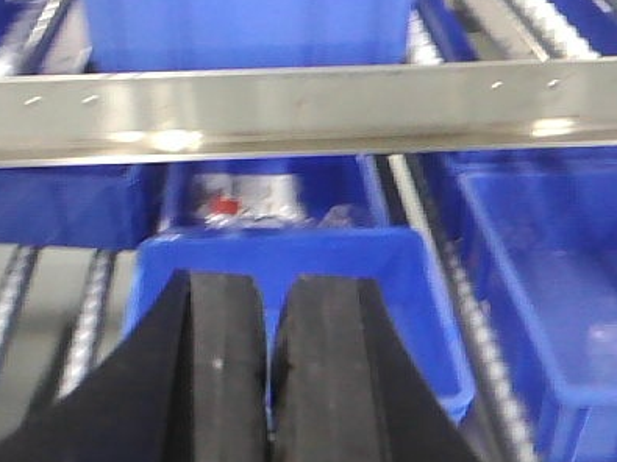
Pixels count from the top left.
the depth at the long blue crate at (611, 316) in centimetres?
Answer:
~133.8 centimeters
